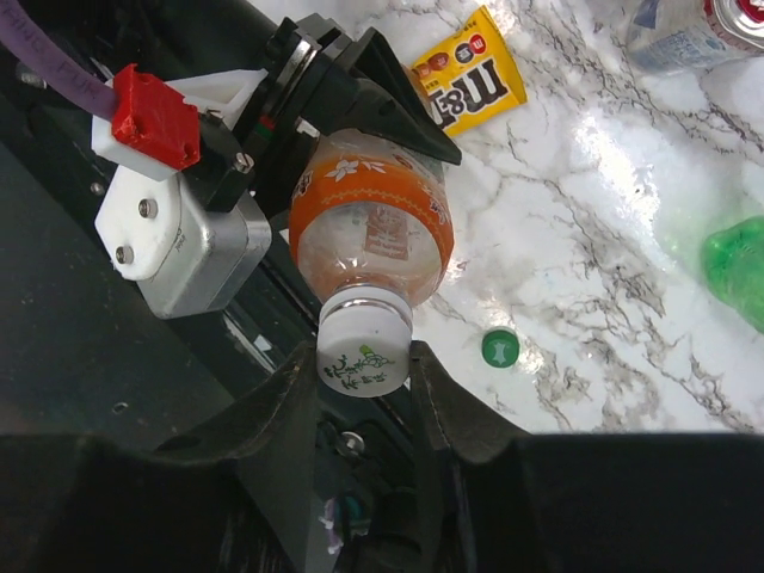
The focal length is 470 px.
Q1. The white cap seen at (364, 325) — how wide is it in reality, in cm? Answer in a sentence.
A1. Side to side, the width of the white cap seen at (364, 325) is about 2.6cm.

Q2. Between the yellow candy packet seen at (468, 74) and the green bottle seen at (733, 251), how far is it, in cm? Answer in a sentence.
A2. The green bottle seen at (733, 251) and the yellow candy packet seen at (468, 74) are 20.2cm apart.

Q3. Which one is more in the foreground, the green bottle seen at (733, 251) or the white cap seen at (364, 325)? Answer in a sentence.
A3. Of the green bottle seen at (733, 251) and the white cap seen at (364, 325), nearest the camera position is the white cap.

